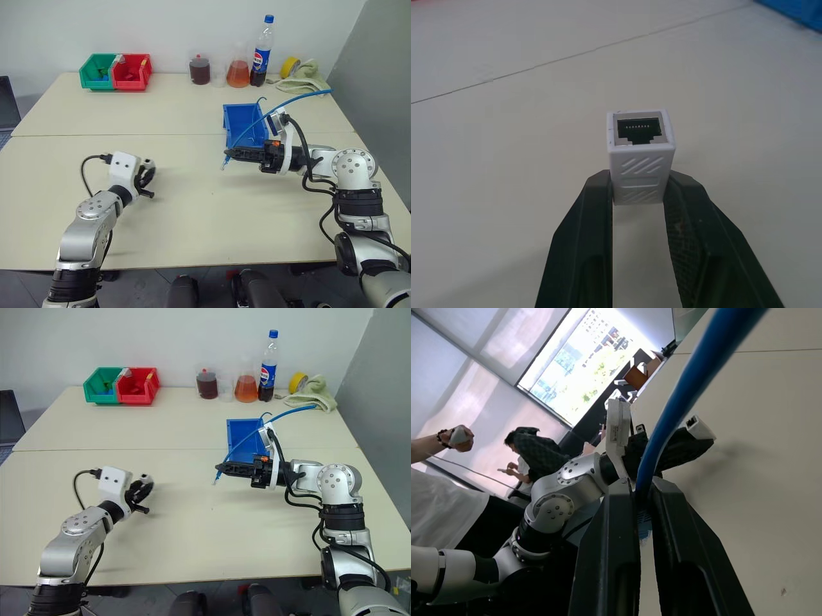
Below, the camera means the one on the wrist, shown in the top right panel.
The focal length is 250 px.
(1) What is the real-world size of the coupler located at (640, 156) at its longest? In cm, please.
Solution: 3.5 cm
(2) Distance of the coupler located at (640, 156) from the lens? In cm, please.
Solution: 8.0 cm
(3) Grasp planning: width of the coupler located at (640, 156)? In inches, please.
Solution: 0.8 in
